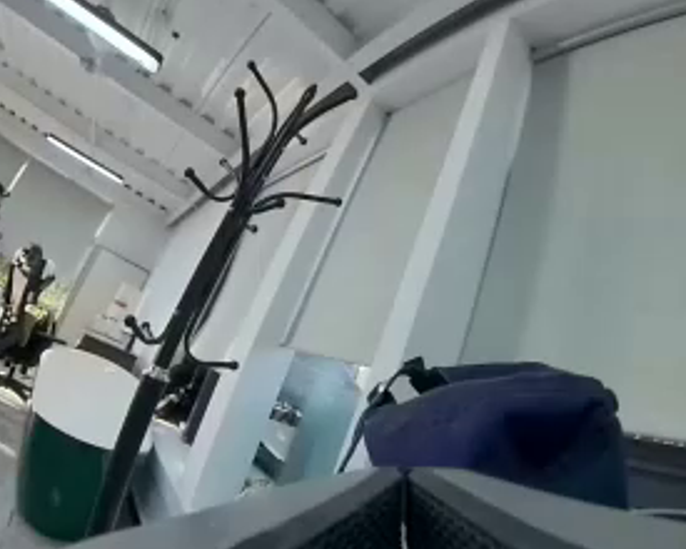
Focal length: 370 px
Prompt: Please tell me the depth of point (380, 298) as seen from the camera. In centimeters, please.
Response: 130.6 cm

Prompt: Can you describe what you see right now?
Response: I see a tilted view of a bright room with white walls and ceiling beams, a dark stand with many hooks, a green and white bin-like object, and a dark blue fabric item in front of pale blinds or panels.

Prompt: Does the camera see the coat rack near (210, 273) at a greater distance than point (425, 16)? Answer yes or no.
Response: no

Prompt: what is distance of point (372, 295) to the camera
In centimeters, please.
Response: 135.0 cm

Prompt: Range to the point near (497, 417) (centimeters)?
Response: 19.8 cm

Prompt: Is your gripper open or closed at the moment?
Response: My gripper looks closed, with its two jaws meeting at the bottom of the view.

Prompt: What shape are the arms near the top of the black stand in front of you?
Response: Curved, with rounded tips

